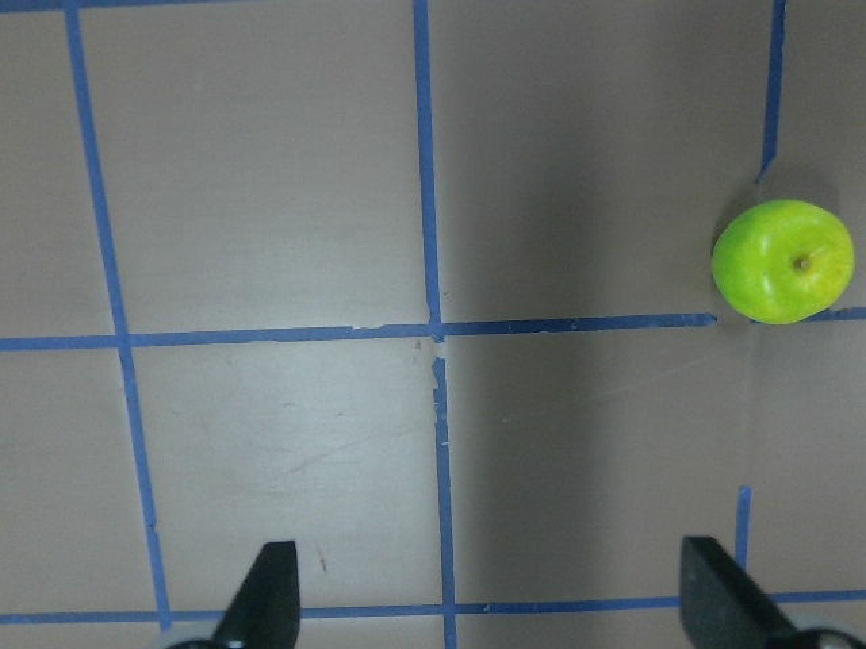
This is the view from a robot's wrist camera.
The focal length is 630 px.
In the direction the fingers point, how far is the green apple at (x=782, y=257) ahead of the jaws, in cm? approximately 25.8 centimetres
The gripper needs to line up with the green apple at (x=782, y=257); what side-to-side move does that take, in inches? right: 8.3 inches
